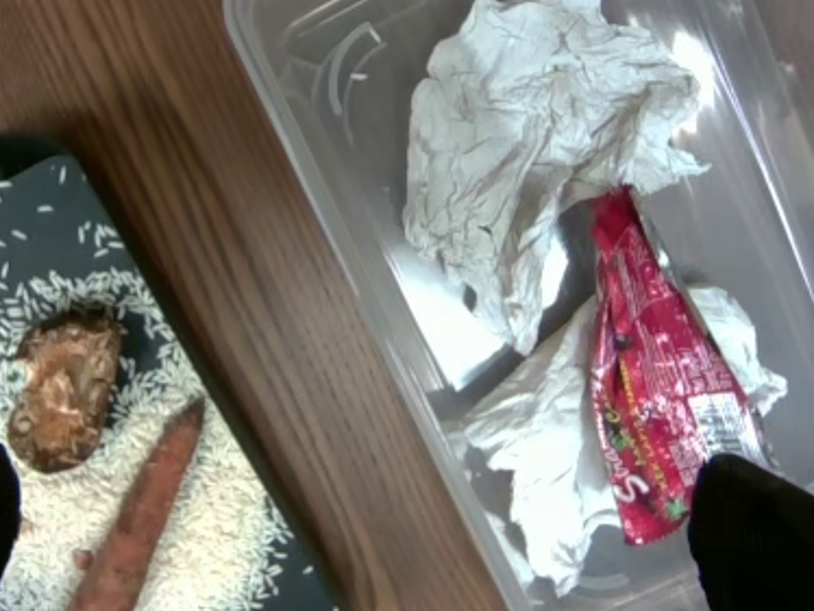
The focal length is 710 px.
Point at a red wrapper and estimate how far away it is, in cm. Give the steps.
Position in the image: (671, 407)
Edges: (590, 377), (714, 346)
Span in pixels = √((714 − 590)² + (377 − 346)²) = 128 px
True span ≈ 4.8 cm
Depth = focal length × true span / span in pixels = 710 × 4.8 / 128 = 26.6 cm
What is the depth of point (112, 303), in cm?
29.8
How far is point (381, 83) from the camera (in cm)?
29.1
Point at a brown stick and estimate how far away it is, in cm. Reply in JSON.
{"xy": [109, 588], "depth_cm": 28.7}
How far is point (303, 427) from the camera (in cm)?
31.2
